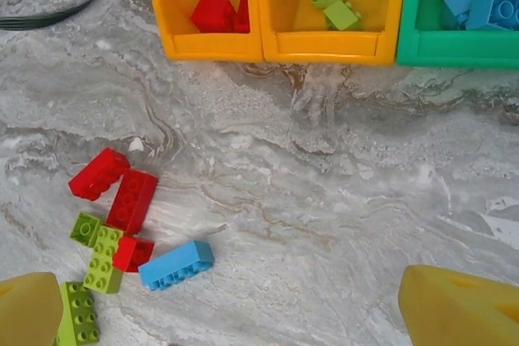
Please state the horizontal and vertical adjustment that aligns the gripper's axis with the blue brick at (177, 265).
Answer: 4.4 cm to the left, then 16.3 cm down
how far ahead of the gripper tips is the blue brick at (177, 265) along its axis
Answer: 18.3 cm
